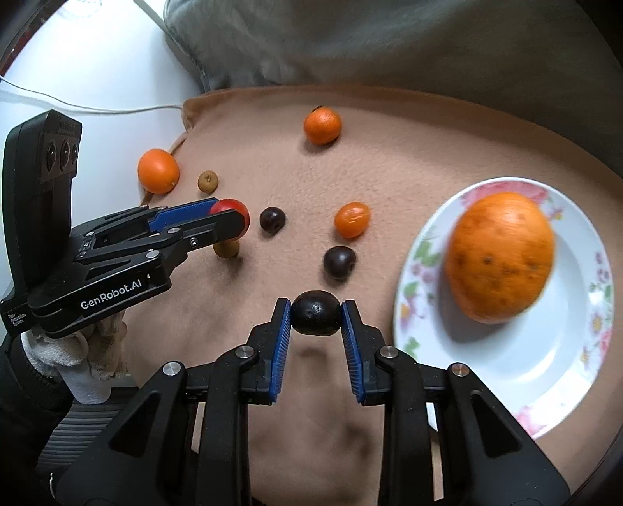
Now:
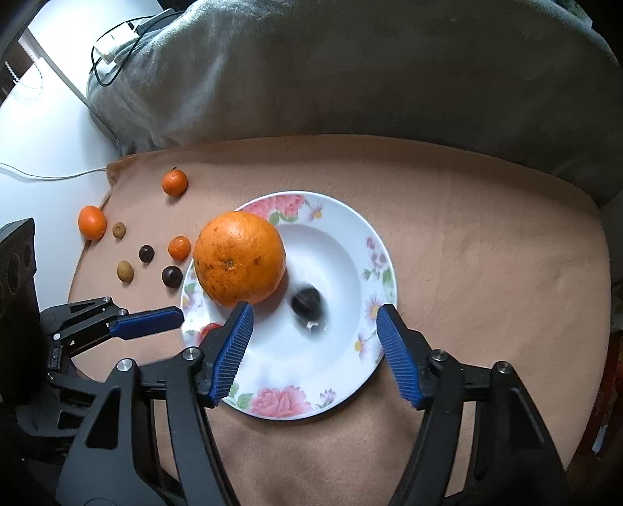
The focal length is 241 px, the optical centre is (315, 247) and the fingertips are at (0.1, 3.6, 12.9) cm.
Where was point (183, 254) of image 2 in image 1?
[361, 230]
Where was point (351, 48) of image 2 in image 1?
out of view
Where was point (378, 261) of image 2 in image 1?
[602, 276]
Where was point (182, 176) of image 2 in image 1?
[337, 118]
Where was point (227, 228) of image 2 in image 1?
[535, 219]
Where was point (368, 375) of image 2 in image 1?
[590, 383]
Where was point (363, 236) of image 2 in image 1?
[593, 250]
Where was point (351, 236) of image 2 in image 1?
[583, 246]
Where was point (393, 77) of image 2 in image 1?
out of view
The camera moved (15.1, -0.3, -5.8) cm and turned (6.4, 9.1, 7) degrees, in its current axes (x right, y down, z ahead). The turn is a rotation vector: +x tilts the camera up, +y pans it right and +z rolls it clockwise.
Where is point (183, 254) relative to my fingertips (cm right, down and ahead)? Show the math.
In image 1: (361, 230)
Lens distortion: too large to triangulate
Depth by eye: about 23.7 cm
Right of the camera: about -14.6 cm
Down from the camera: about 0.8 cm
From the fingertips = (right, down, depth) - fingertips = (-14.6, 0.8, 23.7) - (0.1, 3.6, 12.9) = (-14.7, -2.8, 10.8) cm
Is that point where the fingertips would close? no
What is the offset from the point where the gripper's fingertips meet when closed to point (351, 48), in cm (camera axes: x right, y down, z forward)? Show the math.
In image 1: out of view, so can't triangulate
Depth by eye: about 13.0 cm
Right of the camera: about 2.6 cm
Down from the camera: about -14.6 cm
From the fingertips = (right, down, depth) - fingertips = (2.6, -14.6, 13.0) - (0.1, 3.6, 12.9) = (2.5, -18.2, 0.1) cm
Is that point where the fingertips would close? no
